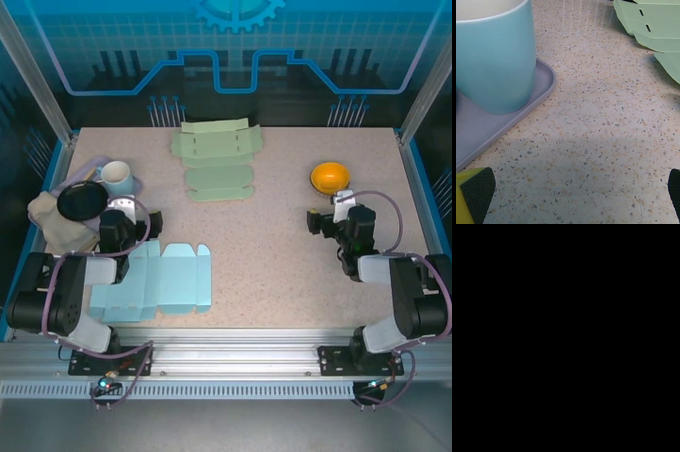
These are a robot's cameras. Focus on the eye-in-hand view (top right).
Q: Report the distance the grey tray at pixel (490,135) lies ahead of the fingertips along the gripper's heading. I need it in centimetres. Leave out the unit.
A: 7.3
Q: Report the distance the blue mug at pixel (486,56) lies ahead of the fingertips along the gripper's heading. I need it in centimetres. Leave out the unit.
A: 5.6
Q: how far left right up down to get on the blue mug at pixel (486,56)
I need it in centimetres. Leave out the unit. Positive means right and down.
A: (-6.5, -5.1)
